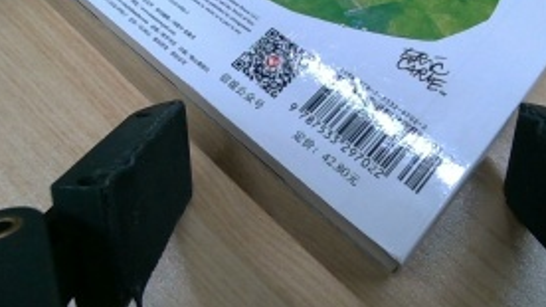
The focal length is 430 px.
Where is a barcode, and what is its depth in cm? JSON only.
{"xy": [366, 127], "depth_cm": 9.5}
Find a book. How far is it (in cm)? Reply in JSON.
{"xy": [355, 8], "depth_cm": 11.0}
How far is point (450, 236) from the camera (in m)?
0.097
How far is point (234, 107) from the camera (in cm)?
9.9
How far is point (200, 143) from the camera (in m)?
0.108
